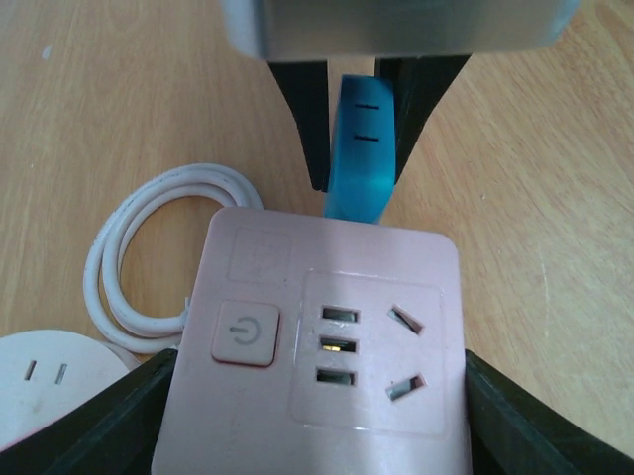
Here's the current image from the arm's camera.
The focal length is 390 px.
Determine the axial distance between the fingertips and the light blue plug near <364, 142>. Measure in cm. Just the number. 3.9
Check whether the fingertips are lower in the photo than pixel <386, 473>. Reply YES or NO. NO
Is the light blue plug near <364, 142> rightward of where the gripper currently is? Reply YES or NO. YES
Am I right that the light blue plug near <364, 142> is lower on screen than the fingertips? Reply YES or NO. NO
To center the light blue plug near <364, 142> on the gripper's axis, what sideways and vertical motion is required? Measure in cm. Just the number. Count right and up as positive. 1.3, 4.8
